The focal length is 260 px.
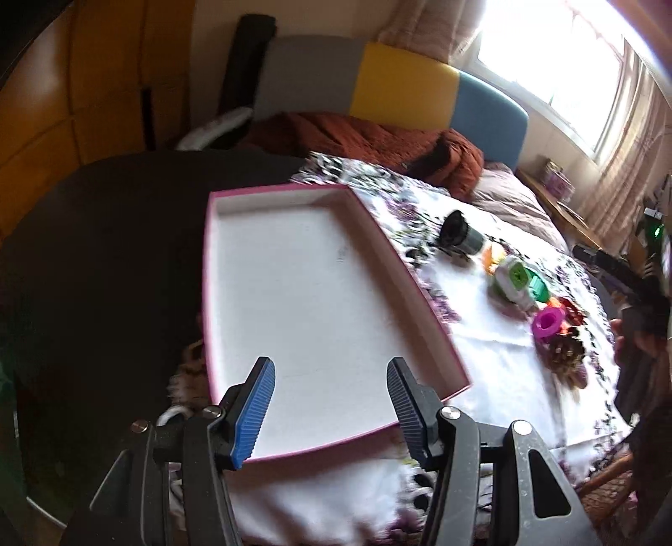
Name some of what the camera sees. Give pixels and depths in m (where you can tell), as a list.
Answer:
- magenta ring (548, 321)
- dark round table (105, 235)
- dark cylinder (460, 235): 0.312 m
- shallow pink-edged white box (303, 306): 0.235 m

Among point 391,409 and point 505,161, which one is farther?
point 505,161

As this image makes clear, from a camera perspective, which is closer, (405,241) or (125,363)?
(125,363)

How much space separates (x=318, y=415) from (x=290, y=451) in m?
0.035

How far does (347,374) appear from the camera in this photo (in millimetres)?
200

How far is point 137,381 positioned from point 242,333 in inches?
4.16

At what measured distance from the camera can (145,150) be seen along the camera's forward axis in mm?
806

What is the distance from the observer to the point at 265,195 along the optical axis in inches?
12.23

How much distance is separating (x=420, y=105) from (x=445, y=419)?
3.359 feet

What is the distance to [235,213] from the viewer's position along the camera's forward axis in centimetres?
30.6

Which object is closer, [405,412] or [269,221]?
[405,412]

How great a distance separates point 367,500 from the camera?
0.451ft

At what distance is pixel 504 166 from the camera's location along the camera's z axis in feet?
2.563

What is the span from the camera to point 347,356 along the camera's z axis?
0.690 ft

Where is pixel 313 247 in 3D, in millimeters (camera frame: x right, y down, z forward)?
(-18, -52, 287)

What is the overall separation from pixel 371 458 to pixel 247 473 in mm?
90

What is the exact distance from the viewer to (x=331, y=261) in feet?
0.911

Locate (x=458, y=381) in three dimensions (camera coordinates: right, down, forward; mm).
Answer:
(107, 73, 189)
